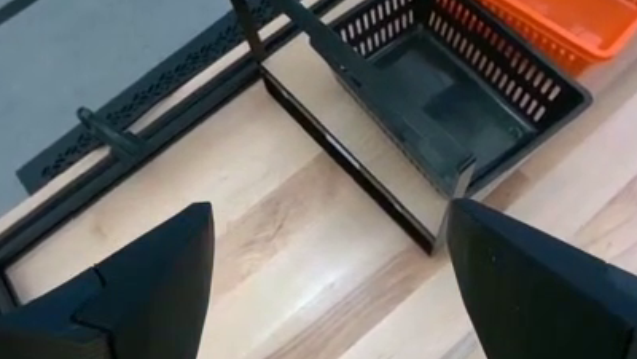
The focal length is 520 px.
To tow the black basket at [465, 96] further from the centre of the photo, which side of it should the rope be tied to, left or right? right
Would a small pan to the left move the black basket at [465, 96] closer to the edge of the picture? yes
